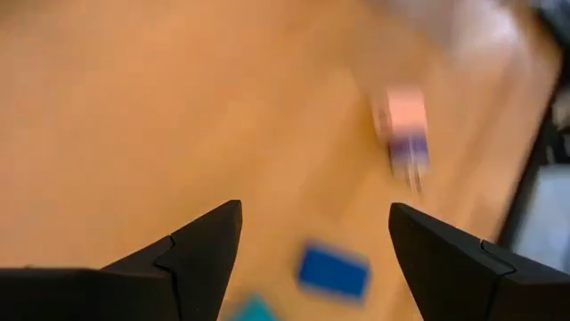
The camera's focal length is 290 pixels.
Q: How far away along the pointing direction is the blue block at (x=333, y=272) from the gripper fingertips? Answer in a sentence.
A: The forward offset of the blue block at (x=333, y=272) from the gripper's fingertips along the gripper's axis is 4.5 in.
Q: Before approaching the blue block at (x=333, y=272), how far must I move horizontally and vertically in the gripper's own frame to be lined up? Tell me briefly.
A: Shift 1.2 in right and 4.9 in down.
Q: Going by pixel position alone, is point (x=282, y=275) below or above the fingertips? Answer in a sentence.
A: Point (x=282, y=275) appears below the fingertips in the frame.
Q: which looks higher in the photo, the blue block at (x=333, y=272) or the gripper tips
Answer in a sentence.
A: The gripper tips are higher in the photo.
